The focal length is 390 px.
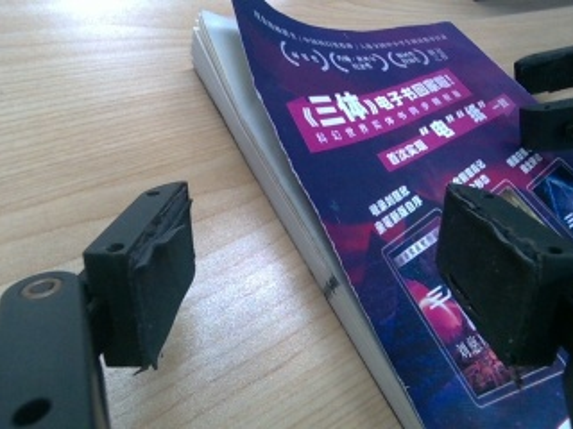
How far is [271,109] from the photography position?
14.6 centimetres

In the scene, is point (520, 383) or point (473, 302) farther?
point (520, 383)

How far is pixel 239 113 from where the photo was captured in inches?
6.10

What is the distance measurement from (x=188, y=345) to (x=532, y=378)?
0.110 metres

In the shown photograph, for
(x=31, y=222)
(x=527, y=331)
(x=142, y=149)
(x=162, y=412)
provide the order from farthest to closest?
(x=142, y=149) → (x=31, y=222) → (x=162, y=412) → (x=527, y=331)

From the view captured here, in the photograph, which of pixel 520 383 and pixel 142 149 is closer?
pixel 520 383

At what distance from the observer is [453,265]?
0.096 meters

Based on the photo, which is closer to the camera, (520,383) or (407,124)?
(520,383)

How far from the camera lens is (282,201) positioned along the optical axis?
0.477 feet

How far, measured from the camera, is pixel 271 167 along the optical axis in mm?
146

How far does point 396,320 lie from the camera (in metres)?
0.125

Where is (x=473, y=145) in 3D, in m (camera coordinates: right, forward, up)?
(0.093, 0.190, 0.034)

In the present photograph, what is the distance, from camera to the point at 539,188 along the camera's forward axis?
7.24 inches

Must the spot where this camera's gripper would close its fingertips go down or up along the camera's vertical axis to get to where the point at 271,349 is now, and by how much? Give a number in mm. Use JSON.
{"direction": "down", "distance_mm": 48}

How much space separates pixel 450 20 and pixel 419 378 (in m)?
0.267

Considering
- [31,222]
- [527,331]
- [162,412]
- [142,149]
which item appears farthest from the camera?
[142,149]

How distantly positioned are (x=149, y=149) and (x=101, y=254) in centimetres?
9.7

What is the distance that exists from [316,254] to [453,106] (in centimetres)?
12.9

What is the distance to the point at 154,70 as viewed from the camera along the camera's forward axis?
182 mm

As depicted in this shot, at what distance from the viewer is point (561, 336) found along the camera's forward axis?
71 mm

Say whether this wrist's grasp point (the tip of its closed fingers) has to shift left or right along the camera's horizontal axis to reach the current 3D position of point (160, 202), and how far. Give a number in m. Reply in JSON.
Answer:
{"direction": "left", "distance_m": 0.035}

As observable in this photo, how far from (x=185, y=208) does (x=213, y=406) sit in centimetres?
5.9

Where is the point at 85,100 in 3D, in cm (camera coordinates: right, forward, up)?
(-8.4, 16.3, 4.8)

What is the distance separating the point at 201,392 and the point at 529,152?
0.192 m

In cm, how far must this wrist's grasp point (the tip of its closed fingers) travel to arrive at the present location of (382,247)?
4.5

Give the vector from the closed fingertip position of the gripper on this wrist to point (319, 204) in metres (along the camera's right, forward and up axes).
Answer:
(0.005, 0.028, -0.001)

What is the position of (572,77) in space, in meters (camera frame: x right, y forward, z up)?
(0.170, 0.228, 0.082)
